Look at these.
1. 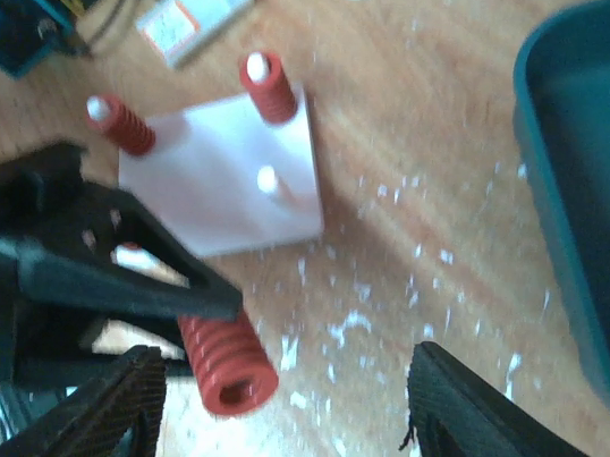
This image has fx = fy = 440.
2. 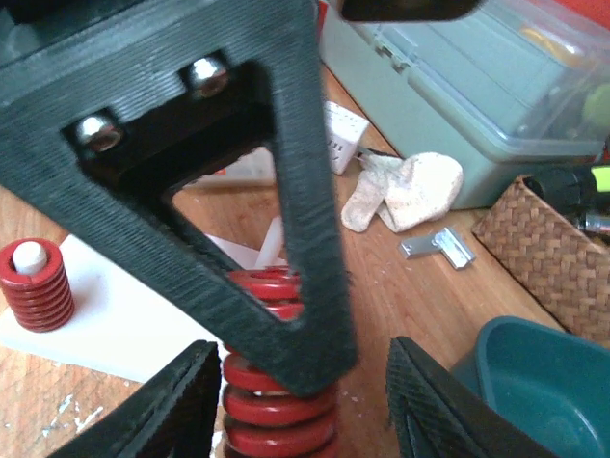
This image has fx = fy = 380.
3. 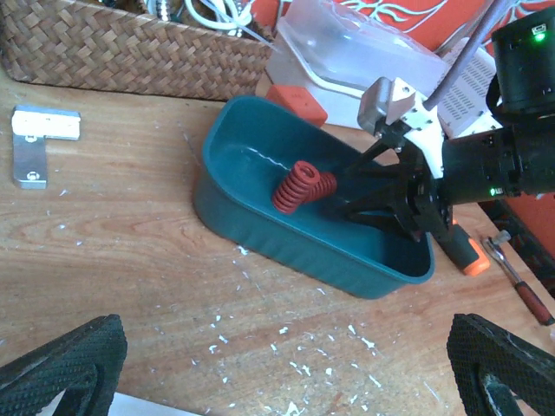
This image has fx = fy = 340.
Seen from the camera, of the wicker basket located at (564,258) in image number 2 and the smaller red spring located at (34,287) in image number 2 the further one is the wicker basket.
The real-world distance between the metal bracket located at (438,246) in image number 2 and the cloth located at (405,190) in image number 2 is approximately 0.071 metres.
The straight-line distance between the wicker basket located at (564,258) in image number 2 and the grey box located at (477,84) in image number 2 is 0.203 metres.
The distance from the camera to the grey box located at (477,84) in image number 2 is 0.407 metres.
